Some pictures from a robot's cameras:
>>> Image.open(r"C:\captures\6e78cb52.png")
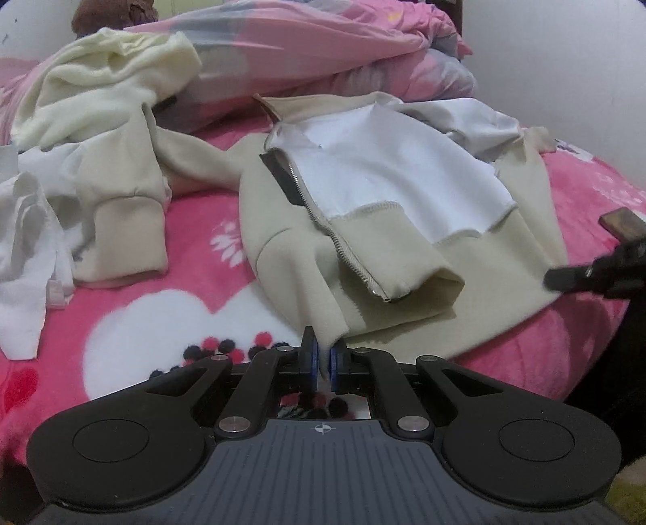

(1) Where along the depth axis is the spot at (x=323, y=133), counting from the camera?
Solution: around 0.458 meters
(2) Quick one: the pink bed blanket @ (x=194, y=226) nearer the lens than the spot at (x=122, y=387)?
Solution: no
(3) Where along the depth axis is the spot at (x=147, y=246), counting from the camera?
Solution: around 0.218 meters
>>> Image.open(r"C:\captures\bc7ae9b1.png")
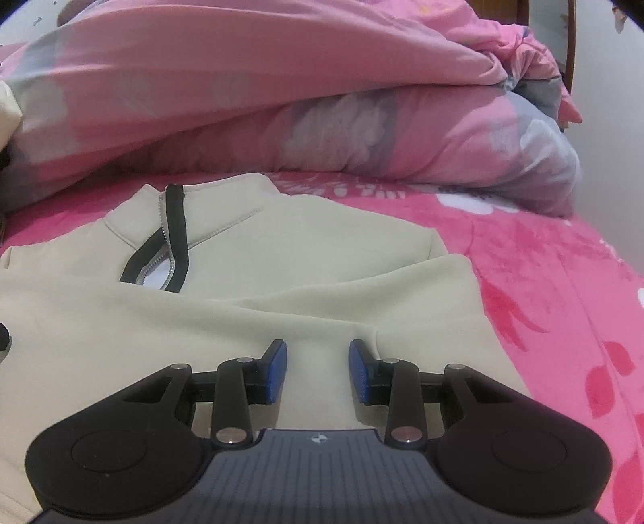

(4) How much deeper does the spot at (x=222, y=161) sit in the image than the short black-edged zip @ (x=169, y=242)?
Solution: around 0.153 meters
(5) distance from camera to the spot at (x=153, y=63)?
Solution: around 0.200 meters
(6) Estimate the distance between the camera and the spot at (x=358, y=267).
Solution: around 0.186 meters
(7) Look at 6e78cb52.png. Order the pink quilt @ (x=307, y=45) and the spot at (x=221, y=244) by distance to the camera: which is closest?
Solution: the spot at (x=221, y=244)
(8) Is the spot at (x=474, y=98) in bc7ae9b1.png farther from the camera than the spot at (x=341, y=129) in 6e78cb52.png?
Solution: no
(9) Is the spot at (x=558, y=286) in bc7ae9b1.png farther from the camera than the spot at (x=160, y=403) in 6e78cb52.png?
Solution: yes
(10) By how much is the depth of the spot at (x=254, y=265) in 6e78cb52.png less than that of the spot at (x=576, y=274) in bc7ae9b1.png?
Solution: 0.064 meters
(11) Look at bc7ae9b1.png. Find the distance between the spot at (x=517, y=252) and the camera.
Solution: around 0.276 meters
